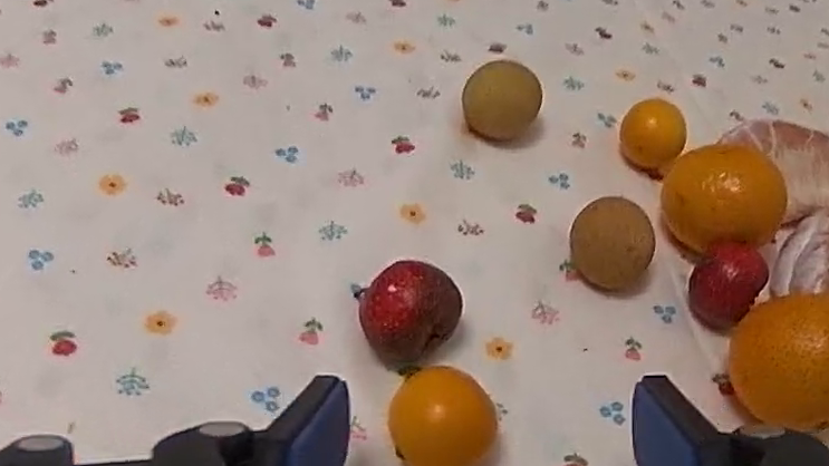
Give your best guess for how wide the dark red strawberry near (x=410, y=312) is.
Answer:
Maybe 0.025 m.
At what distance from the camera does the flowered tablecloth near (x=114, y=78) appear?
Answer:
The camera is 0.256 m from the flowered tablecloth near (x=114, y=78).
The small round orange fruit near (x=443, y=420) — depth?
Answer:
0.178 m.
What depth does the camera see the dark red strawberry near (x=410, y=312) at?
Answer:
The dark red strawberry near (x=410, y=312) sits about 0.196 m away.
